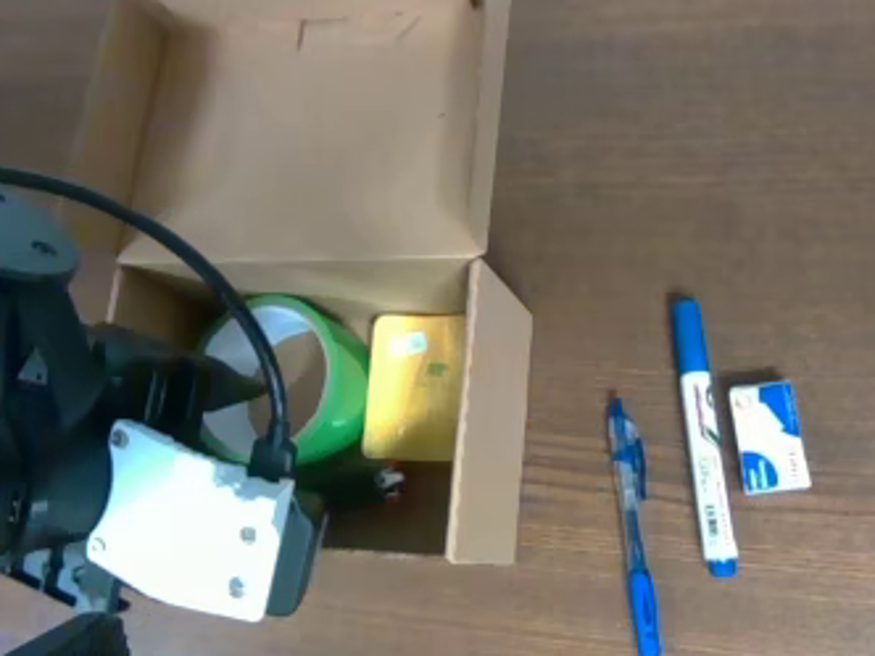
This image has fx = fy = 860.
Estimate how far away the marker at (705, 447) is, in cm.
43.0
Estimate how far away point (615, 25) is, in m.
0.511
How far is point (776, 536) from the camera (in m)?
0.422
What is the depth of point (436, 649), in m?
0.447
